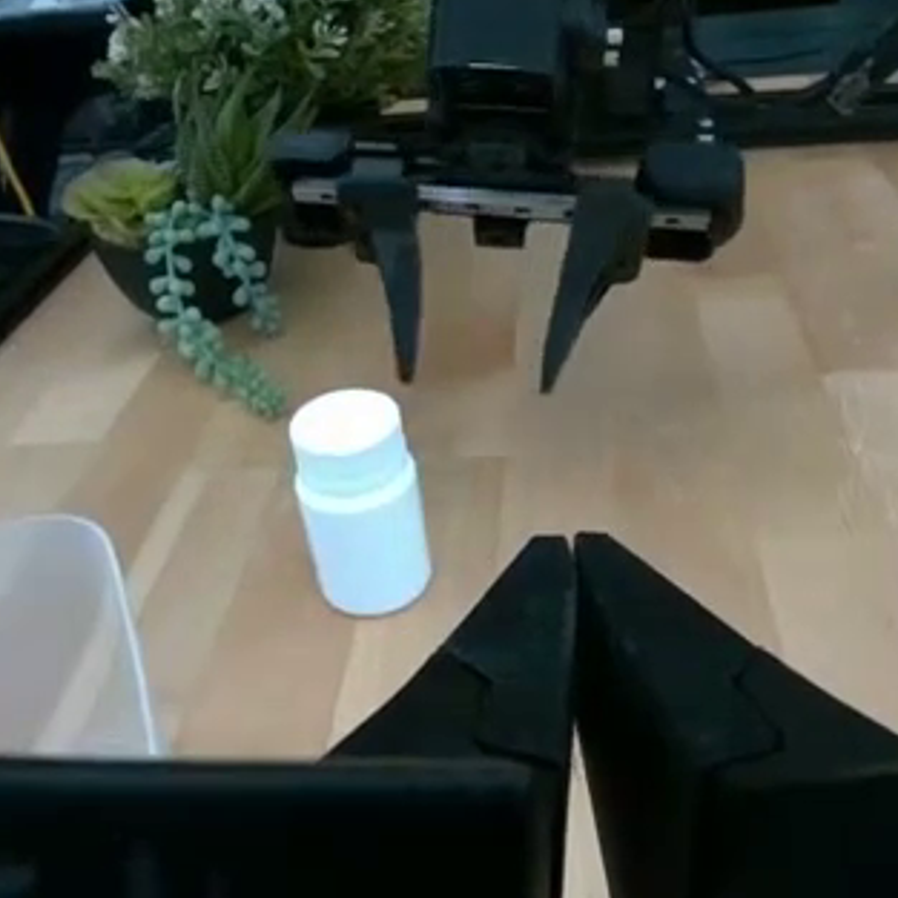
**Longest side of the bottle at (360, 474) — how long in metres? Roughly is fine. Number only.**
0.08

